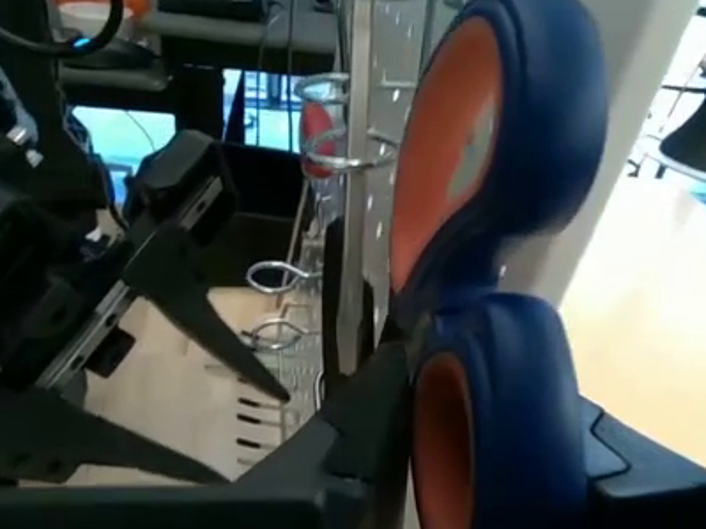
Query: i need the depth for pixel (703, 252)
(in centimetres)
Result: Roughly 99.3 cm.
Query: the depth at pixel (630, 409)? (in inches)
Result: The depth is 25.0 in.
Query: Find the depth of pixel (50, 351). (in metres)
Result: 0.217 m from the camera.
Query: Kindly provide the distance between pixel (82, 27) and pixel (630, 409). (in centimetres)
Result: It's about 97.9 cm.
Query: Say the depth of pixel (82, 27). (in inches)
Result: Roughly 37.3 in from the viewpoint.
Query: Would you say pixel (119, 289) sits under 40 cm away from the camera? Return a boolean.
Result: true
